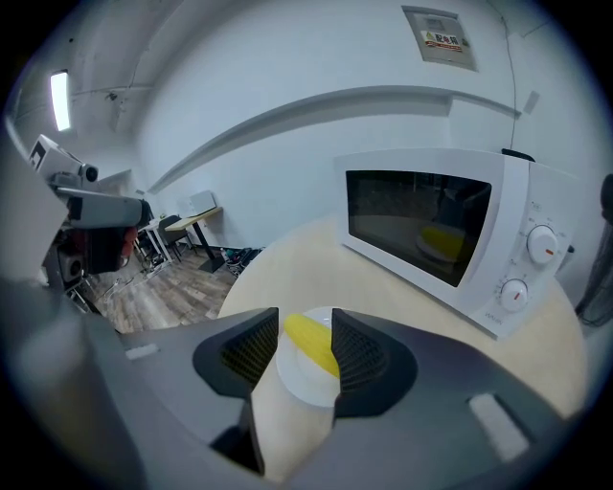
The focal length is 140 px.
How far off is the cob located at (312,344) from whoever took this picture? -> Approximately 17.3 cm
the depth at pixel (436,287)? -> Approximately 19.9 cm
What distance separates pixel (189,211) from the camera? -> Approximately 149.6 cm
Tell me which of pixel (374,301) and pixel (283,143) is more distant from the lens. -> Pixel (283,143)
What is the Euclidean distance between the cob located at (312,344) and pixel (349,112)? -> Approximately 130.1 cm
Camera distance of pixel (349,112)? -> Approximately 83.0 cm
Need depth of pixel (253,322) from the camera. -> Approximately 7.2 cm
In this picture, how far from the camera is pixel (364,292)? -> Approximately 27.5 cm
